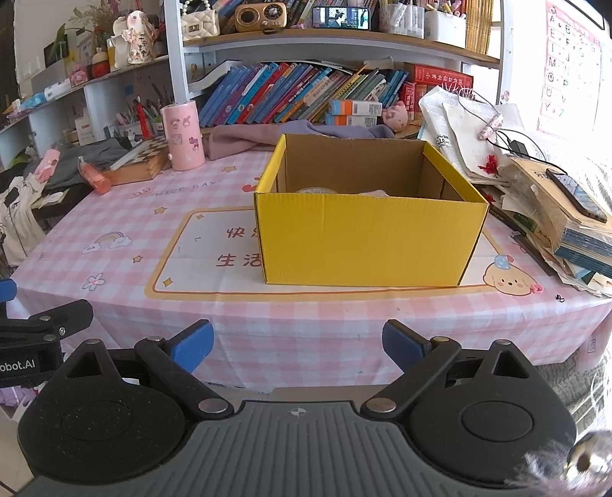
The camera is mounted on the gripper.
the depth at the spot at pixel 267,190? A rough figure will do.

roughly 0.29m

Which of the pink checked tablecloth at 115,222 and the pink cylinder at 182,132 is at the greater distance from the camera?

the pink cylinder

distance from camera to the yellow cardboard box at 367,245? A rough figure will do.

roughly 0.28m

